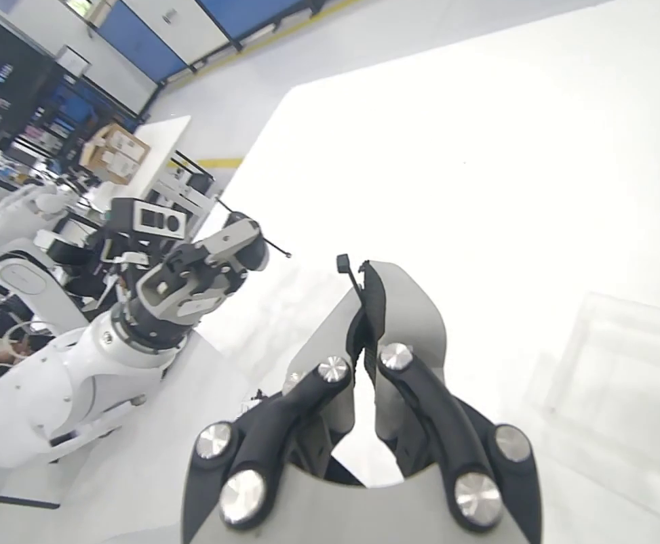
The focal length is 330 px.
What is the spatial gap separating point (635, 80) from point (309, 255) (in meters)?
0.404

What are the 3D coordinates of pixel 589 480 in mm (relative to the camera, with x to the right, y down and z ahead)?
(175, 140, 174)

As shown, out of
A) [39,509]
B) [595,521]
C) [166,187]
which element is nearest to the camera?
[595,521]

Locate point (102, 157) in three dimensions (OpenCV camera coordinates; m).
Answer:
(-1.003, -0.512, 1.552)

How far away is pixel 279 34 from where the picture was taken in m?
2.862

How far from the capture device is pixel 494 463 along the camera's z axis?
2.27 inches

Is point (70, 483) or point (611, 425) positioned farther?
point (70, 483)

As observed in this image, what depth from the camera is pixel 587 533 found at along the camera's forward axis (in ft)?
0.538

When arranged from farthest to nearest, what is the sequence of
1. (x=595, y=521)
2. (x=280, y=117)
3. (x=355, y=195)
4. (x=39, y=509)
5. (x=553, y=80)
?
(x=39, y=509) → (x=280, y=117) → (x=355, y=195) → (x=553, y=80) → (x=595, y=521)

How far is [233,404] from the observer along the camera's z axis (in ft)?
4.808

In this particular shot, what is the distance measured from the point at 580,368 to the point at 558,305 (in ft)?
0.174

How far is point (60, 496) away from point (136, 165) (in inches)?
86.18

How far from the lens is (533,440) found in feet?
0.662

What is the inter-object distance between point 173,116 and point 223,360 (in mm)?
3447

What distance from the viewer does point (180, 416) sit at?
5.471ft

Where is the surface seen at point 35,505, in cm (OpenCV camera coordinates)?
(-181.6, 147.0, 205.2)

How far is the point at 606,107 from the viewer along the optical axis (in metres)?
0.273

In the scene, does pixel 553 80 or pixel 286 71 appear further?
pixel 286 71

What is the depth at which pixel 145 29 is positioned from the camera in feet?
13.181

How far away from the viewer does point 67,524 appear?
6.404ft

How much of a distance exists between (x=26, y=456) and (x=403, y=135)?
1.890ft

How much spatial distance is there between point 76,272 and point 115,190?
1.371 metres

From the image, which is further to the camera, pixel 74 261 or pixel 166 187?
pixel 74 261
